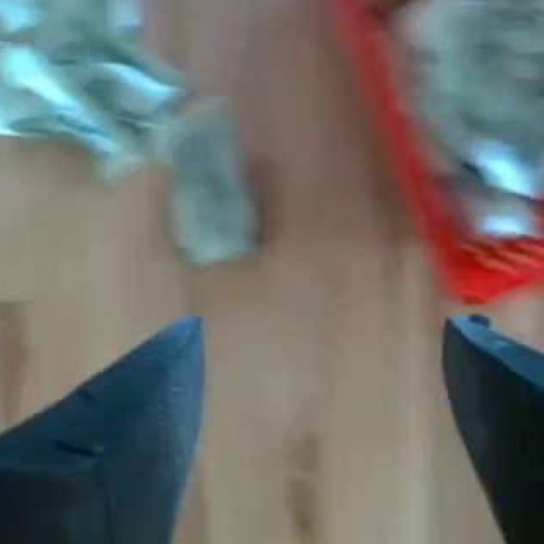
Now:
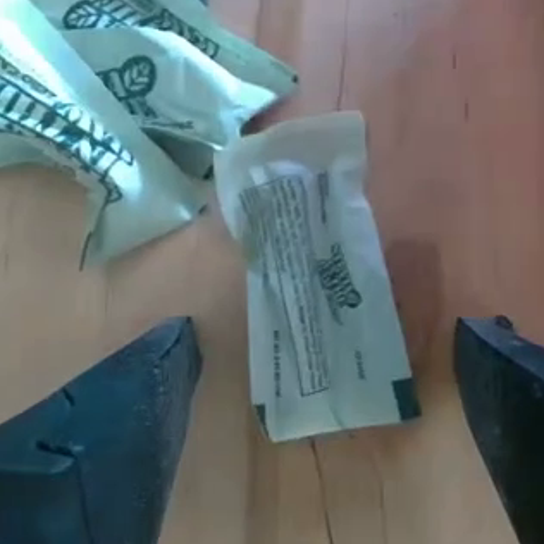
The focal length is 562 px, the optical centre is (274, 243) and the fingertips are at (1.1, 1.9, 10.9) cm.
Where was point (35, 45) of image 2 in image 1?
[56, 86]
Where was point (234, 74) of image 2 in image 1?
[158, 81]
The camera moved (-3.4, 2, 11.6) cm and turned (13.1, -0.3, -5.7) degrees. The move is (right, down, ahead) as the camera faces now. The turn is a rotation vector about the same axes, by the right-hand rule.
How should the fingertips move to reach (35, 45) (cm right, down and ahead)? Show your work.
Same point in image 1: (56, 86)
Lens distortion: small
Corrected for the turn = (56, 86) rotated by (-13.1, 0.3, 5.7) degrees = (78, 199)
Disparity in y = 199 - 45 = 154 px
Pixels from centre = 199 - 243 = -44 px
Depth = (focal length · move down - pixels from centre · move ahead) / disparity = (562 · 2 - (-44) · 11.6) / 154 = (1124 - (-510.4)) / 154 = 1634.4 / 154 = 10.6 cm
Right of the camera = (x - centre x) · depth / focal length = (35 - 274) · 10.6 / 562 = -4.5 cm
Down from the camera = (y - centre y) · depth / focal length = (45 - 243) · 10.6 / 562 = -3.7 cm
Offset = (right, down, depth) - fingertips = (-4.5, -3.7, 10.6) - (1.1, 1.9, 10.9) = (-5.6, -5.6, -0.3) cm
Would the fingertips close on that exact spot? no
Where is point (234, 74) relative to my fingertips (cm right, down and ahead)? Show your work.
Same point in image 1: (158, 81)
Lens distortion: small
Corrected for the turn = (158, 81) rotated by (-13.1, 0.3, 5.7) degrees = (175, 204)
Disparity in y = 204 - 74 = 130 px
Pixels from centre = 204 - 243 = -39 px
Depth = (focal length · move down - pixels from centre · move ahead) / disparity = (562 · 2 - (-39) · 11.6) / 130 = (1124 - (-452.4)) / 130 = 1576.4 / 130 = 12.1 cm
Right of the camera = (x - centre x) · depth / focal length = (234 - 274) · 12.1 / 562 = -0.9 cm
Down from the camera = (y - centre y) · depth / focal length = (74 - 243) · 12.1 / 562 = -3.6 cm
Offset = (right, down, depth) - fingertips = (-0.9, -3.6, 12.1) - (1.1, 1.9, 10.9) = (-2.0, -5.5, 1.2) cm
Would the fingertips close on that exact spot? no
